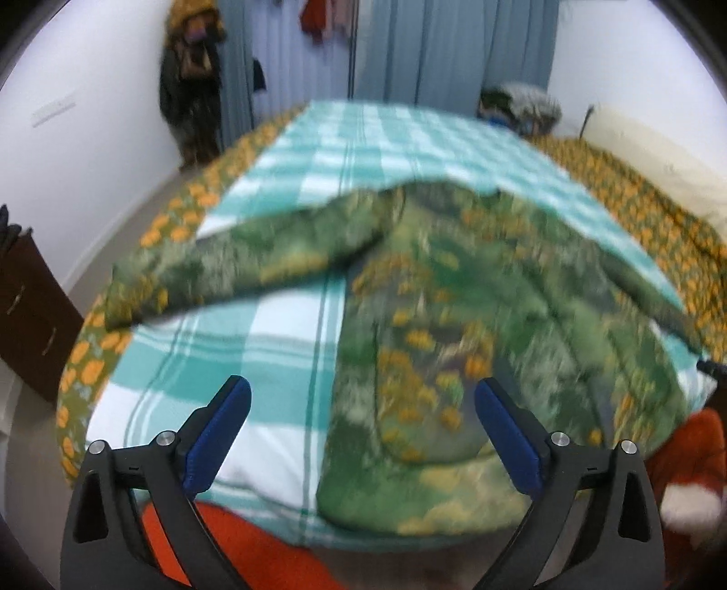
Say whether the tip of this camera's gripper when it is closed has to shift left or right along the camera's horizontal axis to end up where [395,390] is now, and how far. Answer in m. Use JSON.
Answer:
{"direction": "right", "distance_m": 0.029}

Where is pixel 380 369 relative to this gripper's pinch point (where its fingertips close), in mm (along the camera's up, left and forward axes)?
(-25, -17, 112)

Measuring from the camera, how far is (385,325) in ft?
0.924

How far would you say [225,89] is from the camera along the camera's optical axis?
1652 mm

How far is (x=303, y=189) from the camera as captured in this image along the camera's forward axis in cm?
52.9

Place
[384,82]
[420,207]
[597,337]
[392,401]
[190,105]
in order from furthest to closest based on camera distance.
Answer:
[384,82]
[190,105]
[420,207]
[597,337]
[392,401]

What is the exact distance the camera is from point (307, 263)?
34.4cm

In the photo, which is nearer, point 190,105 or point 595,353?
point 595,353

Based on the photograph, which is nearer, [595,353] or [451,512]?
[451,512]

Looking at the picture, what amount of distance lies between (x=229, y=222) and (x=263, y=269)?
18.3 centimetres

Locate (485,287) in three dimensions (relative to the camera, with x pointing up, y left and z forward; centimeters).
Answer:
(1.9, -15.9, 33.6)

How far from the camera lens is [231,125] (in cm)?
196.2

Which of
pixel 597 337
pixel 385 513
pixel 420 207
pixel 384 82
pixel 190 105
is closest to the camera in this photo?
pixel 385 513

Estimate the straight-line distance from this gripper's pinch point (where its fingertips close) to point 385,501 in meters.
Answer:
0.109

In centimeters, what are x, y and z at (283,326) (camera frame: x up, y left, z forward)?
(-2.7, 8.8, 30.4)

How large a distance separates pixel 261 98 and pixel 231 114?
0.811 metres

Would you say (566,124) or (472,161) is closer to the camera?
(472,161)

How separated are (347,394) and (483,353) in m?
0.140

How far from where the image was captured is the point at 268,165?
2.060 ft

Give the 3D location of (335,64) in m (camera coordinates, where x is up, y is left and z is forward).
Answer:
(2.426, 0.268, 2.080)

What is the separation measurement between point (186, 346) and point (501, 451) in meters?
0.314

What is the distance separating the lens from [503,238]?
0.439m

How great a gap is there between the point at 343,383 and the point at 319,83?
3139 mm

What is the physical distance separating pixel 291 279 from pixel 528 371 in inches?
11.51

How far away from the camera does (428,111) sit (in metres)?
1.384

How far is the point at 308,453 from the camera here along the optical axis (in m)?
0.208

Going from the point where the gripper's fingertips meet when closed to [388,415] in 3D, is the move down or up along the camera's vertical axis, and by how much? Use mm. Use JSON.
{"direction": "down", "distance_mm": 57}
